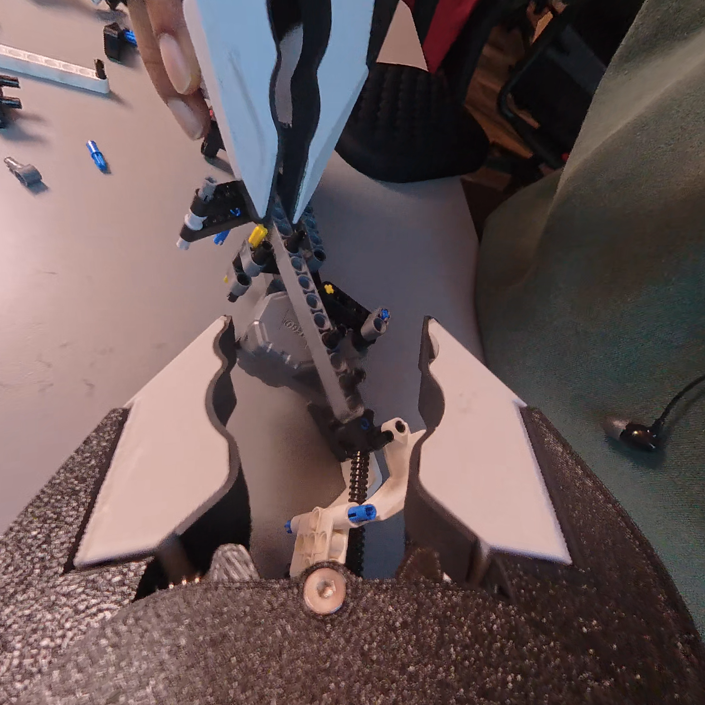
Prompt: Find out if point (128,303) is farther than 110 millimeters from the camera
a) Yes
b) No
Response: a

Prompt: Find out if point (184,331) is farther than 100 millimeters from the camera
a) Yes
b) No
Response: a

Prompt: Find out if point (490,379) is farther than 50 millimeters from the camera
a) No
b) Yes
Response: b

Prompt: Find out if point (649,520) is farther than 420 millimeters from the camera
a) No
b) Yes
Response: a

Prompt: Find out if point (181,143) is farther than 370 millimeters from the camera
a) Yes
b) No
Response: b

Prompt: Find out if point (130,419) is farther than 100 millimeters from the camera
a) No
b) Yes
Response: a

